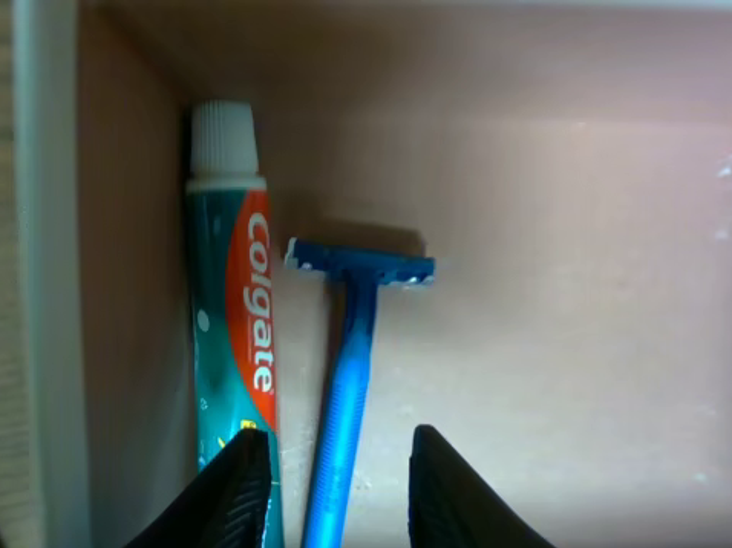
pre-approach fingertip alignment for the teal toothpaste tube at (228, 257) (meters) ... 0.023 to the left and 0.023 up
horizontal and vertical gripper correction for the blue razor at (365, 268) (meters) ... 0.012 to the right and 0.012 up
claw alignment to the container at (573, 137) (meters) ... 0.076 to the right and 0.044 up
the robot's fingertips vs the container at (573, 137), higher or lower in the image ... lower
